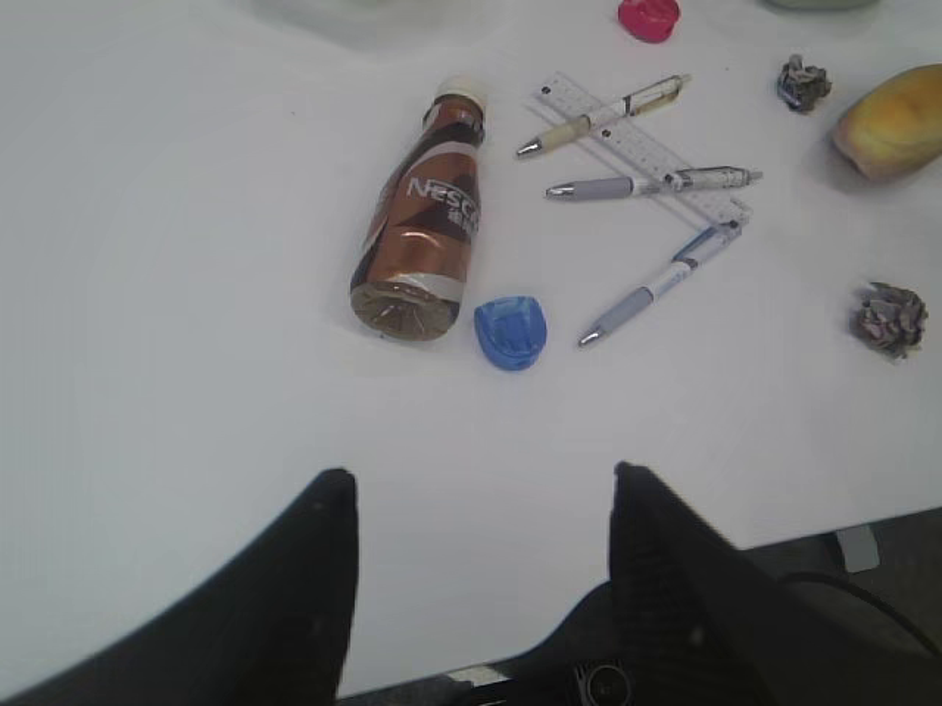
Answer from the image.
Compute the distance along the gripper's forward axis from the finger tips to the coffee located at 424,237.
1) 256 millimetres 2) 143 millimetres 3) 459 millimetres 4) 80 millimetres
1) 256 millimetres

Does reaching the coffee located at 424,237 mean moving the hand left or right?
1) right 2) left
2) left

